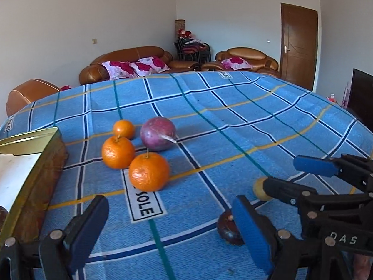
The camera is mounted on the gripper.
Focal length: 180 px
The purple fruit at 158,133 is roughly 5.1 cm across.
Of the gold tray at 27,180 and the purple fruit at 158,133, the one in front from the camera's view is the gold tray.
